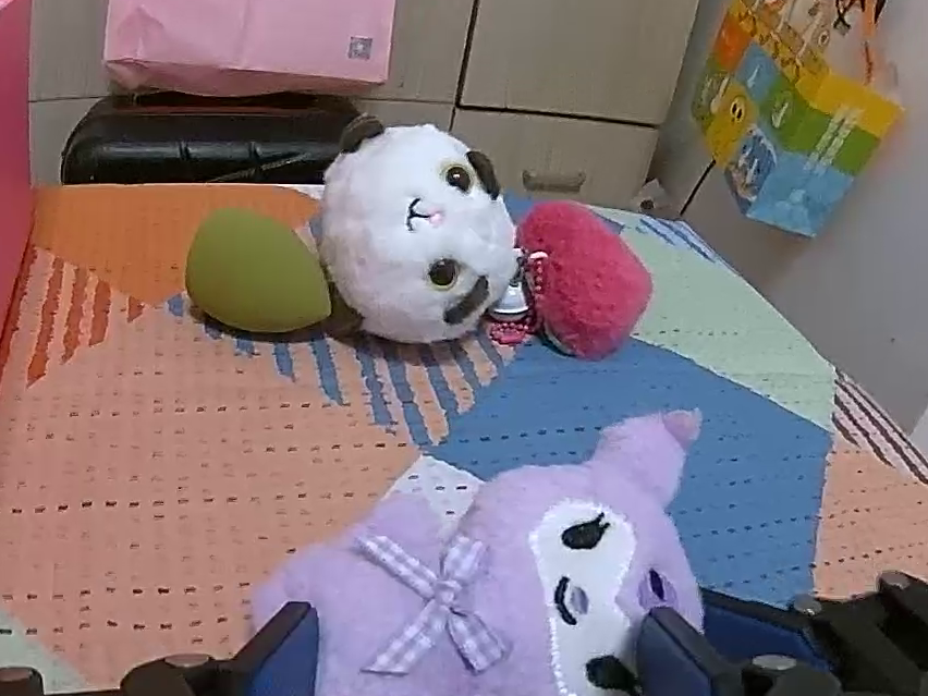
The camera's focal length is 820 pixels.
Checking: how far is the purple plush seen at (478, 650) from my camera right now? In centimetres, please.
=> Approximately 15.5 centimetres.
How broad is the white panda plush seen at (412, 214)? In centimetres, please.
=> Approximately 6.7 centimetres.
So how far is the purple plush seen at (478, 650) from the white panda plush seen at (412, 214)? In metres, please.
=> Approximately 0.149 metres.
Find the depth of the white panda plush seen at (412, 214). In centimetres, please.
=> Approximately 25.1 centimetres.
